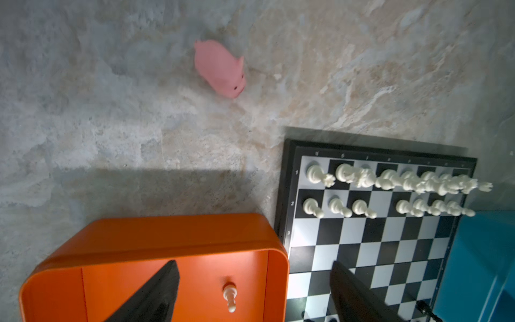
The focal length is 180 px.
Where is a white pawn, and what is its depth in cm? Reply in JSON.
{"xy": [310, 206], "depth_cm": 19.0}
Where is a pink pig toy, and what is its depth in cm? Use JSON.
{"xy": [217, 65], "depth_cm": 14.4}
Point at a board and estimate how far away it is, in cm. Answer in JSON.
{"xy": [394, 248], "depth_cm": 24.2}
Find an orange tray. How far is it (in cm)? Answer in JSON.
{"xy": [222, 248], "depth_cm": 14.0}
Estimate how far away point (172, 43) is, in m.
0.16
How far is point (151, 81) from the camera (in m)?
0.16
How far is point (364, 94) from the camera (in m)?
0.21
